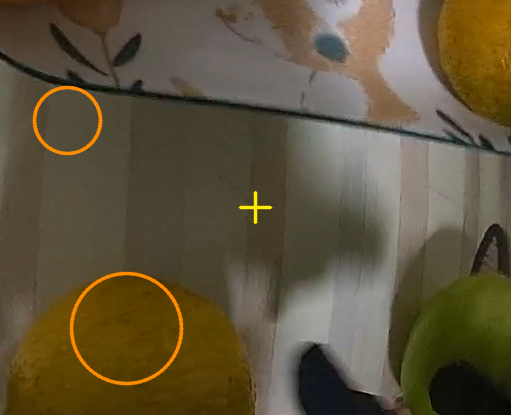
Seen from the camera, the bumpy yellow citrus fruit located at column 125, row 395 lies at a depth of 82 millimetres.
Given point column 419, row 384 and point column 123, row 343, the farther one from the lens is point column 419, row 384.
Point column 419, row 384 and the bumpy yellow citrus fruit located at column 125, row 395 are 104 millimetres apart.
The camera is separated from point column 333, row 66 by 154 millimetres.
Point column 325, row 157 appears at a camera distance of 164 millimetres.
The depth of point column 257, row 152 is 154 millimetres.
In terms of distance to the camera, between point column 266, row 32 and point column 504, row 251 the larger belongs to point column 504, row 251.
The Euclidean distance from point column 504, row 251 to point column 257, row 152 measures 138 millimetres.
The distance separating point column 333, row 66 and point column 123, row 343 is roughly 115 millimetres.
